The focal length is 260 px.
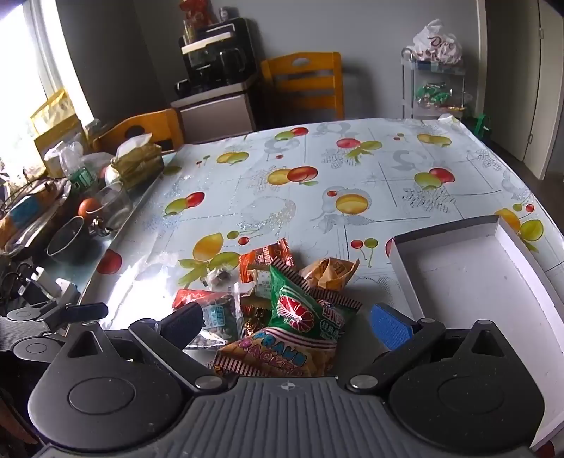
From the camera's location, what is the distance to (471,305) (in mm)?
248

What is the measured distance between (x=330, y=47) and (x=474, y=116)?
0.971m

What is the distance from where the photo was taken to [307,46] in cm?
114.4

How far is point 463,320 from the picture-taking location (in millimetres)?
239

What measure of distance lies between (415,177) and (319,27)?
1194 millimetres

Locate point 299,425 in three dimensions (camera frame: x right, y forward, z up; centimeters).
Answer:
(0.2, 4.3, -3.7)

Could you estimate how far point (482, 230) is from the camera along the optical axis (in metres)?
0.303

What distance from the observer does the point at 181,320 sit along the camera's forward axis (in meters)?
0.103

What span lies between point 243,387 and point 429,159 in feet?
1.831

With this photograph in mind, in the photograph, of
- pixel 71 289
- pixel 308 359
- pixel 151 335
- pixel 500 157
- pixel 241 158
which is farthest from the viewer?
pixel 500 157

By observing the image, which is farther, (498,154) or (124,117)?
(498,154)

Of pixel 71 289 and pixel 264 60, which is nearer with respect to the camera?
pixel 71 289

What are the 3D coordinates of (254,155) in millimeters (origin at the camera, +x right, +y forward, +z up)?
(-80, 601, 204)

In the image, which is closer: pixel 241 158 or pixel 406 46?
pixel 241 158

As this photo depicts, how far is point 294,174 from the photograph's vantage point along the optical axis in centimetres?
50.8

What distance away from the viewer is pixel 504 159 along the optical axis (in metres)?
1.663

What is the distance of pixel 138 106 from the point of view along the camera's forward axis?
3.773 ft

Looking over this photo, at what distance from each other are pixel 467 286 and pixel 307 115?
1314 mm

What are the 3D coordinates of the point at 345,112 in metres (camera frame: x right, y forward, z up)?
(0.338, 1.388, 0.754)

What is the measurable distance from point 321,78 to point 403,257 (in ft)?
4.077

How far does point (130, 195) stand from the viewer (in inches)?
23.00

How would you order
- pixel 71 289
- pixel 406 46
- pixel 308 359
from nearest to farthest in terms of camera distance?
pixel 308 359 → pixel 71 289 → pixel 406 46

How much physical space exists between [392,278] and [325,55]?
50.40 inches
